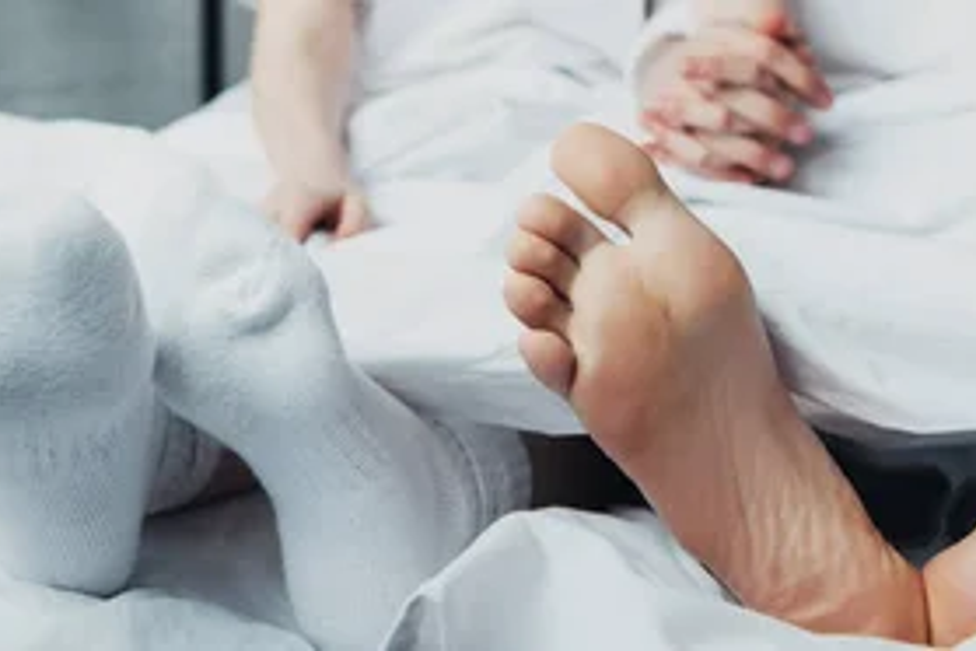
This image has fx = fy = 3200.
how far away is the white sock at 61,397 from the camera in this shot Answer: The estimated depth of the white sock at 61,397 from the camera is 1.724 m.
